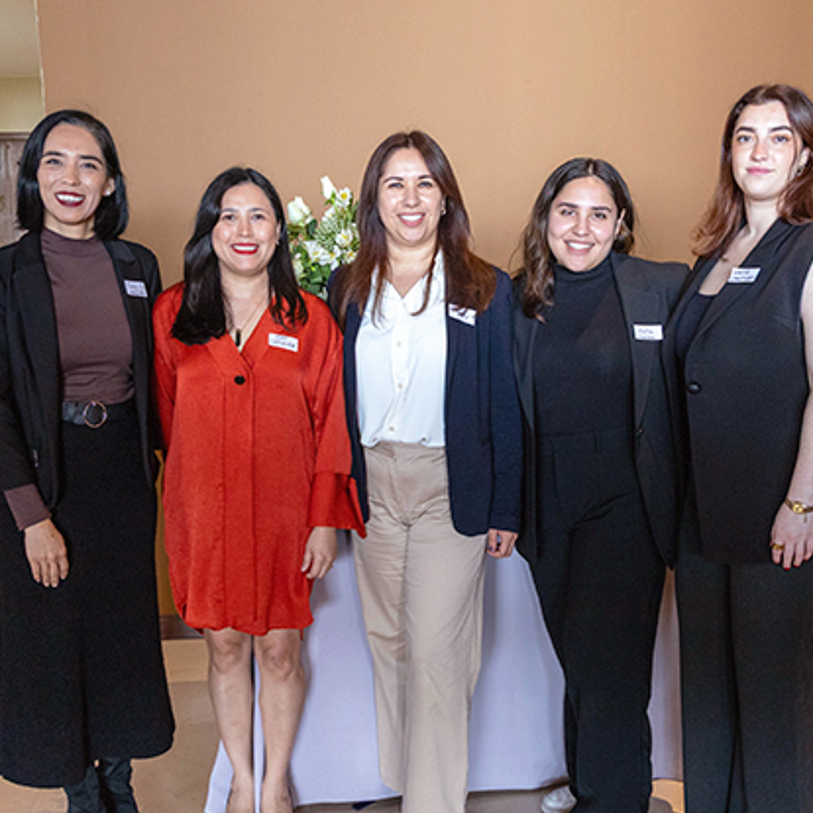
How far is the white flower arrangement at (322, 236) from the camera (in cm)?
264.8
